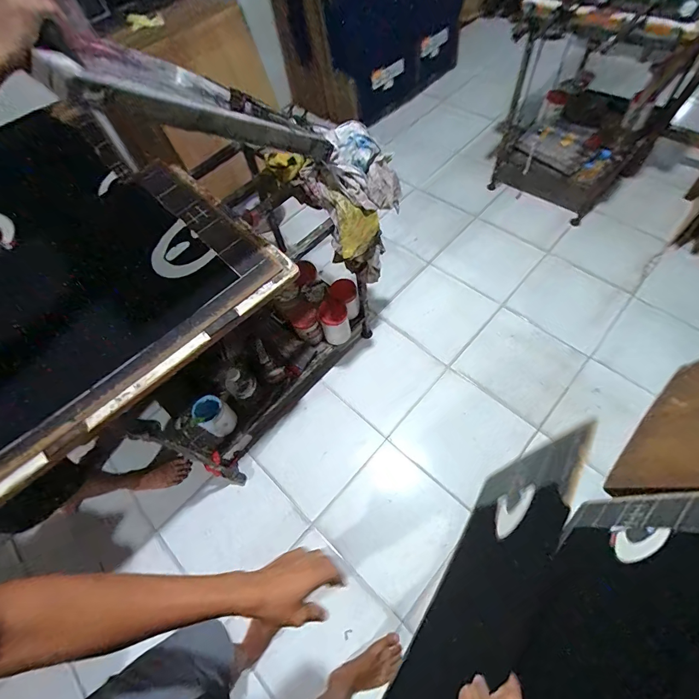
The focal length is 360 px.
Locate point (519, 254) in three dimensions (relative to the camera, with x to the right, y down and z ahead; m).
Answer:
(0.852, -0.476, 1.792)

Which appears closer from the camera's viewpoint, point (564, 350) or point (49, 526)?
point (49, 526)

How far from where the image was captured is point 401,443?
1398 millimetres

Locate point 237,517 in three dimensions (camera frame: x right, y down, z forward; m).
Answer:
(-0.420, 0.632, 1.342)

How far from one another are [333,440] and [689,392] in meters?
1.242

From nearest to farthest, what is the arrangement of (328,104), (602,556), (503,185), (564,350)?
(602,556) < (564,350) < (503,185) < (328,104)

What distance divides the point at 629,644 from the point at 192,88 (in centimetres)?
160.8

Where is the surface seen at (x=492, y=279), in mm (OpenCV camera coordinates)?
(722, -352, 1804)

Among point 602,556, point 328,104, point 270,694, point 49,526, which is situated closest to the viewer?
point 602,556

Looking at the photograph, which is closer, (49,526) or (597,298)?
(49,526)

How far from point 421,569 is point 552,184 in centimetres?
187.9

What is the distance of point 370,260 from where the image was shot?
1.073m

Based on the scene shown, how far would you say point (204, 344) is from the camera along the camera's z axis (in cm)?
77.1

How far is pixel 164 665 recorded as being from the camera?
0.526 metres

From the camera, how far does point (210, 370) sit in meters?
1.394

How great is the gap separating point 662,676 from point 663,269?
1.727m

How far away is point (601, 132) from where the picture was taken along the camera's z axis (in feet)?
6.232

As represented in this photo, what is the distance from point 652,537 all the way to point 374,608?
79.9cm

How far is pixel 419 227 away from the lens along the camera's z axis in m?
1.917

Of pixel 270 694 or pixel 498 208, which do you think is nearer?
pixel 270 694

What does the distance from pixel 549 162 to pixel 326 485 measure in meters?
1.872

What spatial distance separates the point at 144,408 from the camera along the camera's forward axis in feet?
4.566

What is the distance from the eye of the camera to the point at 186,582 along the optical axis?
405 millimetres
